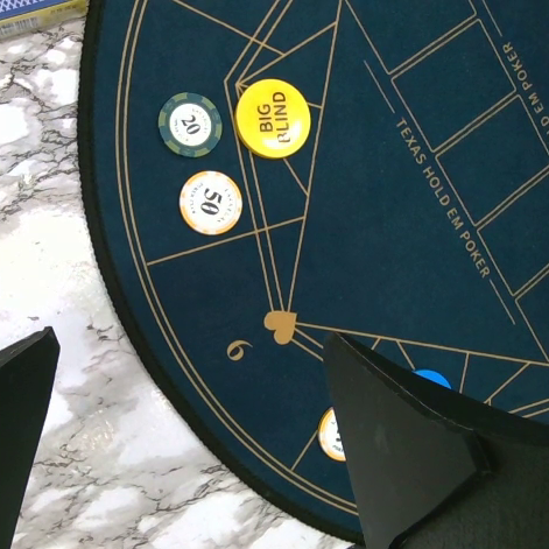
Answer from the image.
The gap from the gripper tips to the green-rimmed chip is around 7 inches.
